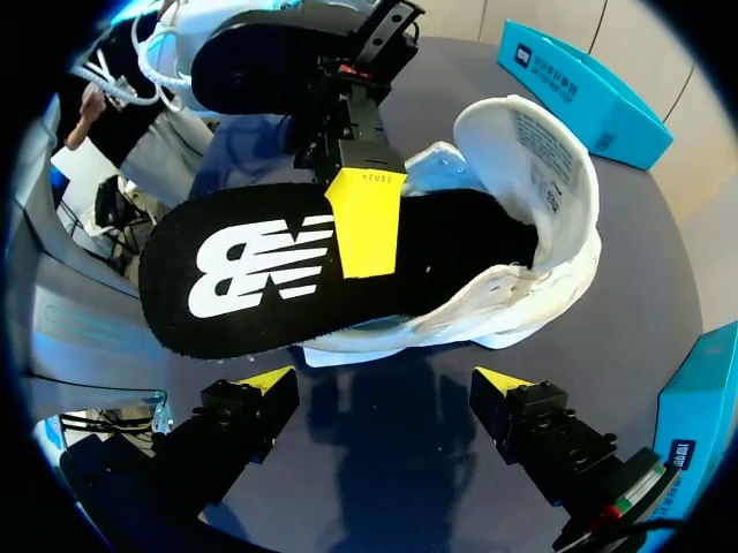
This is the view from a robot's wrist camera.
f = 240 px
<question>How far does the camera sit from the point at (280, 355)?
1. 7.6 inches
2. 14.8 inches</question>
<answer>1. 7.6 inches</answer>
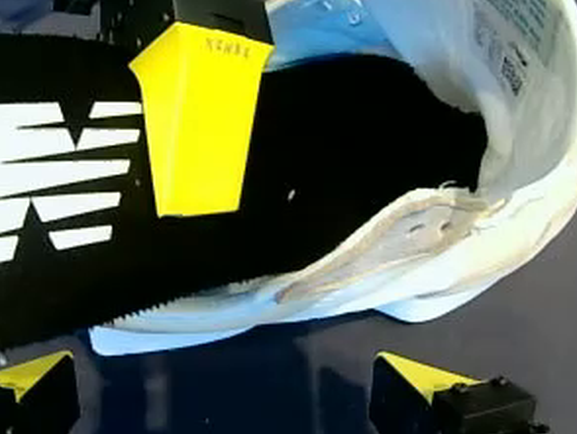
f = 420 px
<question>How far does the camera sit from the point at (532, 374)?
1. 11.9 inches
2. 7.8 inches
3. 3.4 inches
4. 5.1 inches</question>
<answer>2. 7.8 inches</answer>
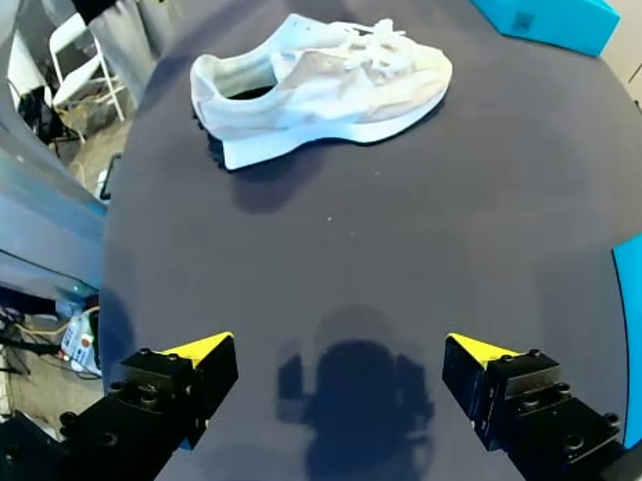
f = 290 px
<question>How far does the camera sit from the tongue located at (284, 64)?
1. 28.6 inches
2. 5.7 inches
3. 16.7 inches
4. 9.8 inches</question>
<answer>4. 9.8 inches</answer>
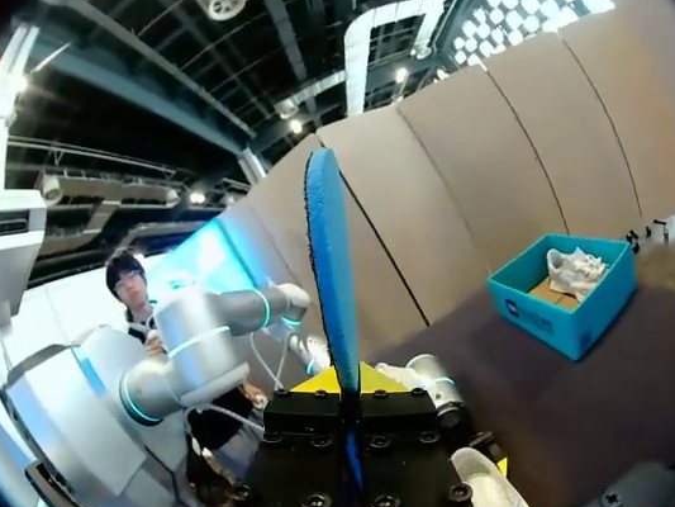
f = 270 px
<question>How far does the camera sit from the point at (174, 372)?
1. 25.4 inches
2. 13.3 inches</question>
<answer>2. 13.3 inches</answer>
